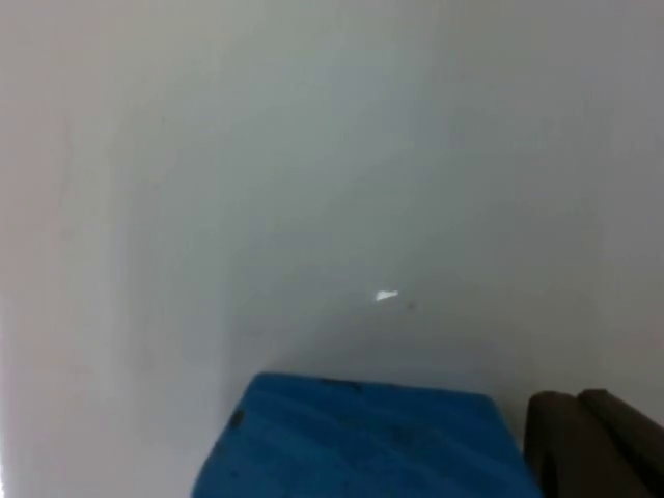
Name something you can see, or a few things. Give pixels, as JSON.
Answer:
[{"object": "blue cube", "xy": [364, 441]}]

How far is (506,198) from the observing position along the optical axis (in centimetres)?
13.2

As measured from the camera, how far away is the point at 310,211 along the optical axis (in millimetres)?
135

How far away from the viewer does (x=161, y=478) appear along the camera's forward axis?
0.15 metres

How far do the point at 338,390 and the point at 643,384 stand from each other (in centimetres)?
6.5

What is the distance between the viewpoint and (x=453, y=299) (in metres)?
0.14

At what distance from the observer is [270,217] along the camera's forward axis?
0.447 feet

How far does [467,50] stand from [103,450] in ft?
0.39

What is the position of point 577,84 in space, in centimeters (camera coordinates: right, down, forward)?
(4.9, -3.7, 12.8)

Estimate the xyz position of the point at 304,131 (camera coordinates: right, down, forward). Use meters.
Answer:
(-0.006, -0.029, 0.133)

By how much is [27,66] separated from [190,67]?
0.04 m

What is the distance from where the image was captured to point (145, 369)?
0.14m

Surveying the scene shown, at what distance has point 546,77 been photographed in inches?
5.05

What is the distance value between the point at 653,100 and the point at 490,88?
0.106ft

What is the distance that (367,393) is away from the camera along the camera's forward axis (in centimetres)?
13.0
